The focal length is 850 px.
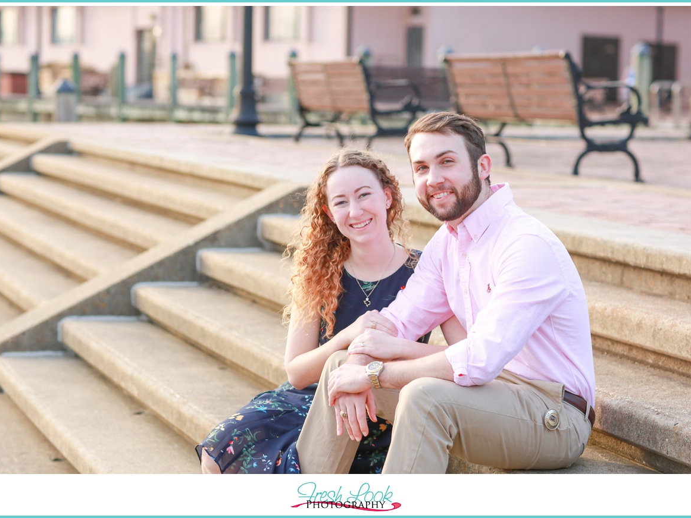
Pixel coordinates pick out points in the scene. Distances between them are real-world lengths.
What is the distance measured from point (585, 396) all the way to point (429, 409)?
0.49 m

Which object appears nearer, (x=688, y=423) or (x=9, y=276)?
(x=688, y=423)

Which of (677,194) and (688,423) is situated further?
(677,194)

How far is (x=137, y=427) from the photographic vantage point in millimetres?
3638

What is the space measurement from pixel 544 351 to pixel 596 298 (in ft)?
2.83

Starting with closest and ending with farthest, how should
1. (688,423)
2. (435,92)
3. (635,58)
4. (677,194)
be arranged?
(688,423) → (677,194) → (435,92) → (635,58)

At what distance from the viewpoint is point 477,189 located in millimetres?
2334

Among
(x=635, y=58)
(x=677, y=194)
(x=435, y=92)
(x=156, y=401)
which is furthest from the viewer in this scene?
(x=635, y=58)

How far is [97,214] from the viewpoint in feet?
20.1

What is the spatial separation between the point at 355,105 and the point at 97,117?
10.7 meters

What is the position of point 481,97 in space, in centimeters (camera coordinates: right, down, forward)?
(119, -142, 746)

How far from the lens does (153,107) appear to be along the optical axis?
668 inches

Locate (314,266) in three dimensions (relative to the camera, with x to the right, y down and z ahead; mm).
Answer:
(-98, 24, 2697)

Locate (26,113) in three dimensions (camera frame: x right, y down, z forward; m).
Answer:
(-7.45, -3.41, 19.92)

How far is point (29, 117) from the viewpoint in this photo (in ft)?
65.0

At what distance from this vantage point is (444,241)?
249cm

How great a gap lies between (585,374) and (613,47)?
85.4 ft

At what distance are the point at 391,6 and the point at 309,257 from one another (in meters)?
22.0

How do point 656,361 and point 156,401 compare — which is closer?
point 656,361

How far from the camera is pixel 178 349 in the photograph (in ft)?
13.6

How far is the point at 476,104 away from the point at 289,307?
5.15 m

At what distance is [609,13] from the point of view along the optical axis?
25737 millimetres

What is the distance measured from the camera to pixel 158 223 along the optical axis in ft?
18.6
